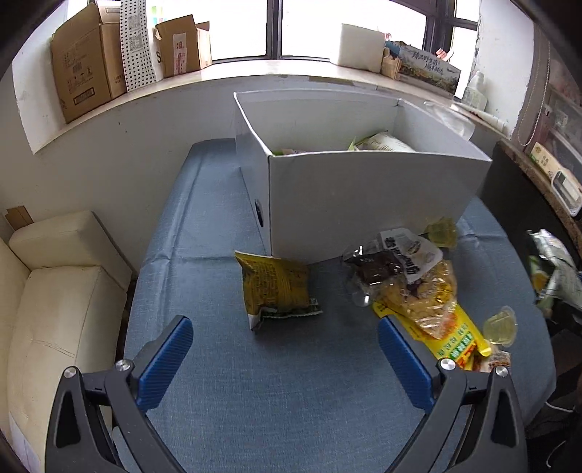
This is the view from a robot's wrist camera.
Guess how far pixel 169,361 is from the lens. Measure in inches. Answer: Around 3.1 inches
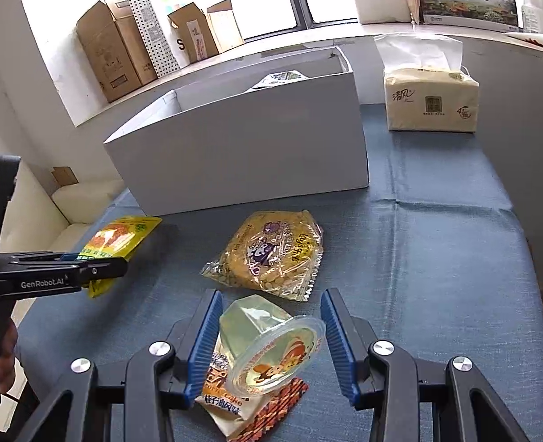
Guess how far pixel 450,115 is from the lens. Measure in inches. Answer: Around 11.4 inches
